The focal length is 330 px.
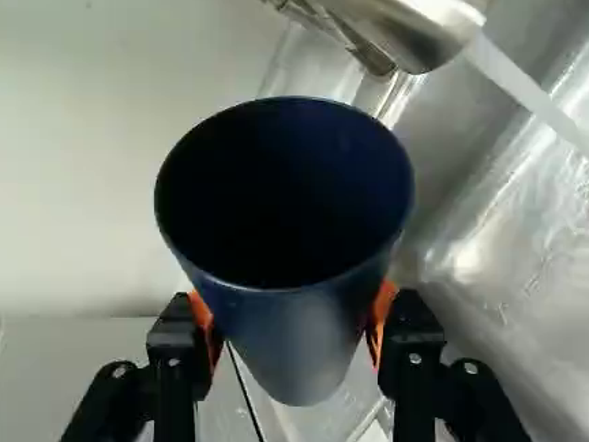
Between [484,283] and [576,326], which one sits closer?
[576,326]

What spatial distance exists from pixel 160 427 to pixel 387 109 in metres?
0.365

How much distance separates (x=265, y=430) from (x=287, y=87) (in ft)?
1.492

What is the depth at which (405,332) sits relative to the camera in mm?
130

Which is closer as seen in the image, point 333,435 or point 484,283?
point 333,435

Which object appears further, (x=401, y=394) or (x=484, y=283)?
(x=484, y=283)

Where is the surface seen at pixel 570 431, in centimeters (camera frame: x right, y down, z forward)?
(29.3, 22.4, 34.4)

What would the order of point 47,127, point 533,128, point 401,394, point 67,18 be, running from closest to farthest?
point 401,394, point 67,18, point 47,127, point 533,128

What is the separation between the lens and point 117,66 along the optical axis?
1.177 feet

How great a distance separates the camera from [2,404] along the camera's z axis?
1.079 feet

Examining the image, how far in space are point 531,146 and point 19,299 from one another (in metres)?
0.743

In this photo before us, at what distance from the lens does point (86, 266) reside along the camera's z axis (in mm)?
486

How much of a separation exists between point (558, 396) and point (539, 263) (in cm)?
15.1

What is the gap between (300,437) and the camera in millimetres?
406

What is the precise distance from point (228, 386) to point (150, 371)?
15.51 inches

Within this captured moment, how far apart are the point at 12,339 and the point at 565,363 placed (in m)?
0.649

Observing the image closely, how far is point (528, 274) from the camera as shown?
1.372 feet

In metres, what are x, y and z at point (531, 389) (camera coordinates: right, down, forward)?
(0.275, 0.196, 0.381)

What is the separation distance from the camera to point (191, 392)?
11.4 centimetres

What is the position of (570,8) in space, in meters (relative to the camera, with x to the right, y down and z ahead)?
(0.313, -0.241, 0.362)

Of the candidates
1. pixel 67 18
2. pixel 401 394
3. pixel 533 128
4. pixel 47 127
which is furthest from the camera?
pixel 533 128

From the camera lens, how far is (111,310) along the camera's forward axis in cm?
55.3

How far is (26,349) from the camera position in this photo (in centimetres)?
38.4
